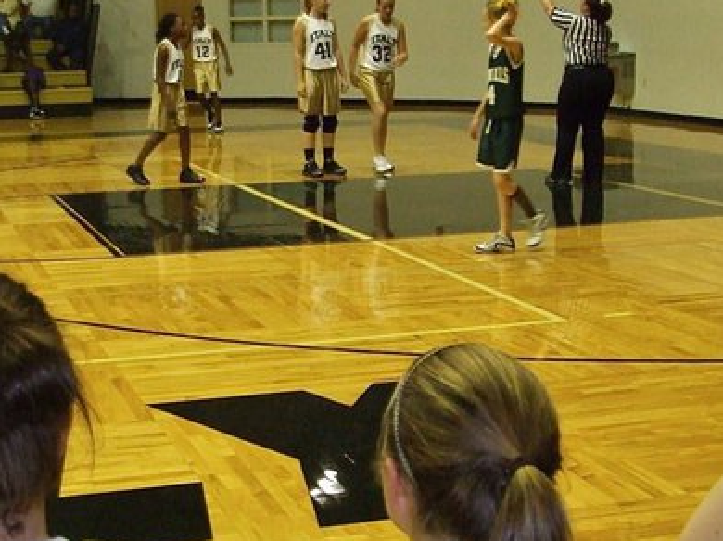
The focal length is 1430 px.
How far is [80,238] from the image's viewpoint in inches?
363

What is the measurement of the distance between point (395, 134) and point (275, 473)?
12355 millimetres

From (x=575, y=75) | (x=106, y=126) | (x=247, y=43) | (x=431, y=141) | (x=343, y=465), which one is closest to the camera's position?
(x=343, y=465)

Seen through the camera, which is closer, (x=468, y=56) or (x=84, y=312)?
(x=84, y=312)

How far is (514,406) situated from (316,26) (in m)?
11.0

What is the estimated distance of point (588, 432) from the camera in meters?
4.83

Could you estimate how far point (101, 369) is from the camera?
5.74m

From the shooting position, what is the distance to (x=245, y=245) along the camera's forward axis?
28.8 feet

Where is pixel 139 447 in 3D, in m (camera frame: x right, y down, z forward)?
(-0.74, 0.59, 4.75)

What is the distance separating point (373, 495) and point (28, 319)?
112 inches

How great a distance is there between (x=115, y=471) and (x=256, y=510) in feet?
1.98

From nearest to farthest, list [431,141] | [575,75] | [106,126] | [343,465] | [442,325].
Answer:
1. [343,465]
2. [442,325]
3. [575,75]
4. [431,141]
5. [106,126]

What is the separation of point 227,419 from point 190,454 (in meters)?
0.39

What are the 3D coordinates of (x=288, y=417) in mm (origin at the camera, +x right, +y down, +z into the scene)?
(-259, 521, 5043)

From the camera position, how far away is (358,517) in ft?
13.5

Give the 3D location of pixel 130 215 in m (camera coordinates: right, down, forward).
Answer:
(-1.64, -0.39, 10.18)

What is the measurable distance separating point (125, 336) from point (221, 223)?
3.41 m

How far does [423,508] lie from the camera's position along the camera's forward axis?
5.43 ft

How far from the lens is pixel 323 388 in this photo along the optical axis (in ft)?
17.7

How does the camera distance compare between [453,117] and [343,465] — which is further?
[453,117]

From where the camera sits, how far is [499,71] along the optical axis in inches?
321

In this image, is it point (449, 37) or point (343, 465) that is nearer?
point (343, 465)

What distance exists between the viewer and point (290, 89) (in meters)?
22.8
